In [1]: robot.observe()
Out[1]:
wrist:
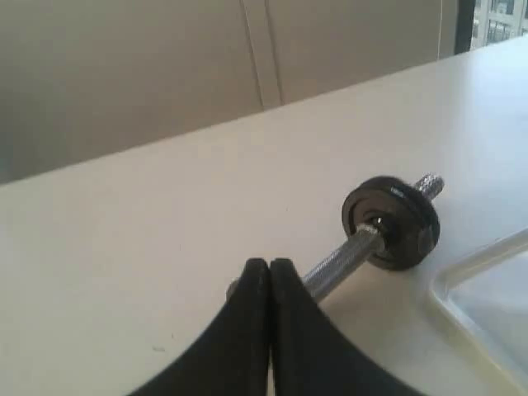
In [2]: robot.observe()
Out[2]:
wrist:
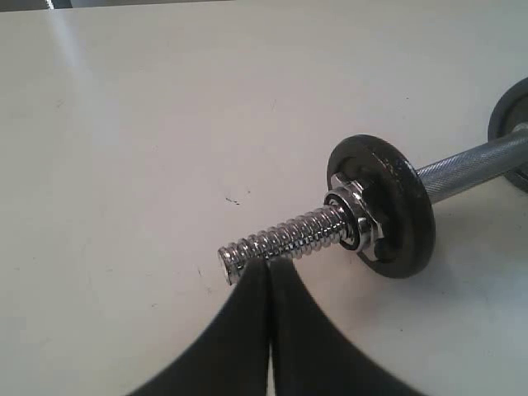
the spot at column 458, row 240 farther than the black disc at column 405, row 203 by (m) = 0.073
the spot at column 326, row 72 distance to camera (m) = 0.457
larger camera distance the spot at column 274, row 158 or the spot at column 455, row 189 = spot at column 274, row 158
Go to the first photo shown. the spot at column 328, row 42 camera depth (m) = 1.028
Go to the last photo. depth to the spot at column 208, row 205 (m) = 0.296
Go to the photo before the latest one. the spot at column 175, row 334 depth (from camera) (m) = 0.358
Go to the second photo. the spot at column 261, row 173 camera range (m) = 0.324
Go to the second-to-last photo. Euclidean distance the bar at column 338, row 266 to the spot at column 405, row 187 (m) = 0.095
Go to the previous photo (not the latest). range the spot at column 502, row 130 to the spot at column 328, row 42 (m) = 0.549
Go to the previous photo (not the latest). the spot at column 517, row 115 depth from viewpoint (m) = 0.621
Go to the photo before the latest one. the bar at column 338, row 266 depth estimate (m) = 0.334
